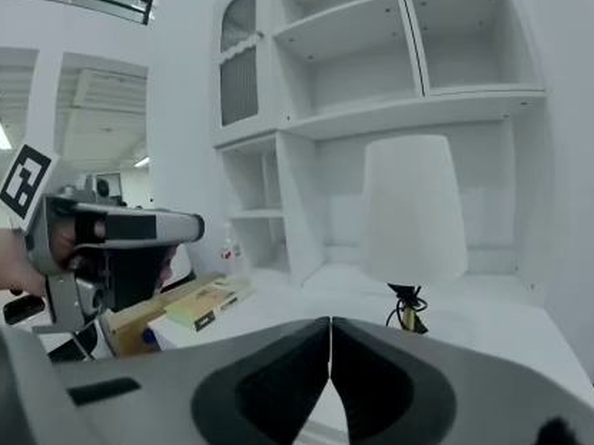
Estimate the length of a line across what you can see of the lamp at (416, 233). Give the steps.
Real size ≈ 12.8 cm
Endpoints: (361, 240), (462, 228)
Size in the image = sqrt((462 - 361)^2 + (240 - 228)^2) = 102 px
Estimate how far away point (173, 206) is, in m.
1.384
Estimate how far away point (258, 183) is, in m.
0.925
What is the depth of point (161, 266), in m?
0.166
